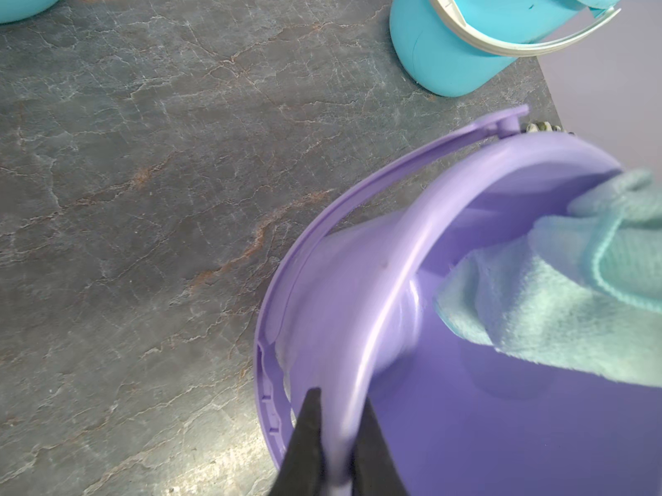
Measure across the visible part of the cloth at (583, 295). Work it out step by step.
True size ≈ 7.0 cm
Edges: (578, 370), (591, 189)
Size in pixels = sqrt((591 - 578)^2 + (370 - 189)^2) = 181 px
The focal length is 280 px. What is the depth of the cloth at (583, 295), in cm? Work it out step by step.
Distance = focal length * true size / size in pixels = 280 * 7.0 / 181 = 10.8 cm
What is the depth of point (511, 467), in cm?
16.1
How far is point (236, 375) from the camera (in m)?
0.251
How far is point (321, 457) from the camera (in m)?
0.067
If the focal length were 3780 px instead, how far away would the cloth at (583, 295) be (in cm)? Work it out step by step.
Distance = focal length * true size / size in pixels = 3780 * 7.0 / 181 = 146.2 cm
